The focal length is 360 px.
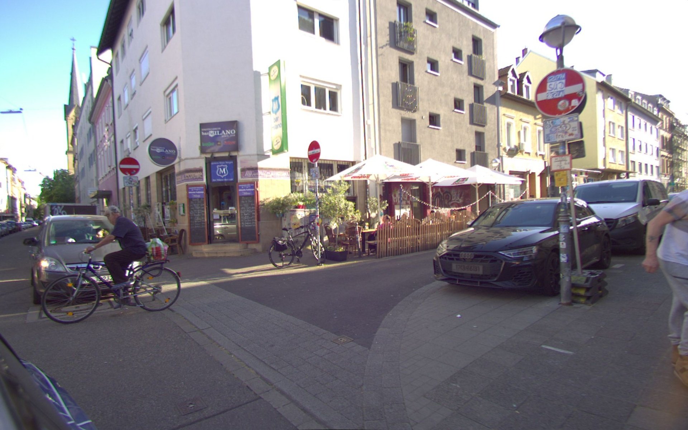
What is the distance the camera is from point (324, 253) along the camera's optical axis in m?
10.2

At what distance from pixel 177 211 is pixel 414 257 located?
31.9 ft

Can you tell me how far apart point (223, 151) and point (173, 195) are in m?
4.06

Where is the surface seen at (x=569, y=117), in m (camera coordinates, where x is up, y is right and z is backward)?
(1.19, 2.94, -4.56)

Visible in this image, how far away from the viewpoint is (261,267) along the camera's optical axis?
9315 millimetres

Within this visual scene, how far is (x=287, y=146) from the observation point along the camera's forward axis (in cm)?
1199

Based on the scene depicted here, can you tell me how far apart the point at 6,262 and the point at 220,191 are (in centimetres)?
830

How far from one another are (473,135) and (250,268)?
54.6 ft

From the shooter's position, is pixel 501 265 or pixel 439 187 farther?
pixel 439 187

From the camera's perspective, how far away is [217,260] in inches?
426

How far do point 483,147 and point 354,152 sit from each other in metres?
10.8

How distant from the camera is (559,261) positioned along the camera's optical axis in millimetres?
4915

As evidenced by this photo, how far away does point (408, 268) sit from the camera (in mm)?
7968

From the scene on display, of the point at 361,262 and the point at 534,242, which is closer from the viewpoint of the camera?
the point at 534,242

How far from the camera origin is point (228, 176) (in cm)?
1245

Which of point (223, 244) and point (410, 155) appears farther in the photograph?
point (410, 155)

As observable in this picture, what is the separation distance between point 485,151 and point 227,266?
17906 mm

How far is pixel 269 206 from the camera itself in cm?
1243

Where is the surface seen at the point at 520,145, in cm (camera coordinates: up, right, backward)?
(450, 1226, -2418)

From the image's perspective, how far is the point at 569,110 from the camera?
462 centimetres

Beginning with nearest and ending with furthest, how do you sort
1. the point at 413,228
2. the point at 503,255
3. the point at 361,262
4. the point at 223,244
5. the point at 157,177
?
the point at 503,255 → the point at 361,262 → the point at 413,228 → the point at 223,244 → the point at 157,177

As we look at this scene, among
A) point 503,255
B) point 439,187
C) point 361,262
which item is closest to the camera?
point 503,255

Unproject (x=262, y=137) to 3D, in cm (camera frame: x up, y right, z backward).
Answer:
(258, -265, -1244)
